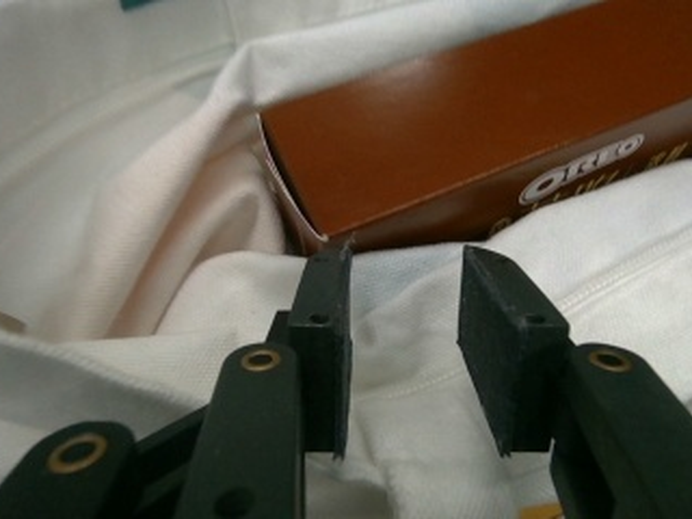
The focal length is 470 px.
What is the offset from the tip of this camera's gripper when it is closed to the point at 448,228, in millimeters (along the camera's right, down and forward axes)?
(13, -15, 2)

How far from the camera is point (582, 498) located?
6.3cm

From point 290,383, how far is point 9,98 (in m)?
0.09

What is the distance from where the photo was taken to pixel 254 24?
0.416 ft

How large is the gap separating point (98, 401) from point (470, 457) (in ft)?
0.22

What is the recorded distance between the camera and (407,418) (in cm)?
8.8

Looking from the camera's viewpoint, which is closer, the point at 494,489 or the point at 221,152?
the point at 494,489

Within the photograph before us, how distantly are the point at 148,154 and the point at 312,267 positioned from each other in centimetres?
4.7

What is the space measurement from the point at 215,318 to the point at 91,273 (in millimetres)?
26

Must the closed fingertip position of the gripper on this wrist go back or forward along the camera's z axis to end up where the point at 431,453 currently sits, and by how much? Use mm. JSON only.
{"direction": "back", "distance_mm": 30}

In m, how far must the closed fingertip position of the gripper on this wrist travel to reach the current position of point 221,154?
0.05

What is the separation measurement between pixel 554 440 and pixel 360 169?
0.214 ft

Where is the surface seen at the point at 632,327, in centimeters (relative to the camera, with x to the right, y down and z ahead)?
(6.0, 1.4, 9.7)

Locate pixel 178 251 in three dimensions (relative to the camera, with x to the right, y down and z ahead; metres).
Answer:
(-0.038, -0.002, 0.106)

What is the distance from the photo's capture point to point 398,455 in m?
0.08

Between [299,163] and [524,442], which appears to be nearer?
[524,442]

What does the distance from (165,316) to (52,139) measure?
0.04 meters

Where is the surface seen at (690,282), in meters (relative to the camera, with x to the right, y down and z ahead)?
(0.078, 0.005, 0.104)

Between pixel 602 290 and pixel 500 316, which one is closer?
pixel 500 316

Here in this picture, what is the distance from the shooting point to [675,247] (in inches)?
4.39

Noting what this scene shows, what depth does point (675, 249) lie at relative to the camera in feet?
0.36

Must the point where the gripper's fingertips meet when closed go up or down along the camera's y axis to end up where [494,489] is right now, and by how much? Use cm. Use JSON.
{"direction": "down", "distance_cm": 3.2}

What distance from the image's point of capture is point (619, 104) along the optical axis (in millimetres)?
118

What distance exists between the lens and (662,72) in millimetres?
126

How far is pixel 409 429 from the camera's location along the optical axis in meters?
0.09
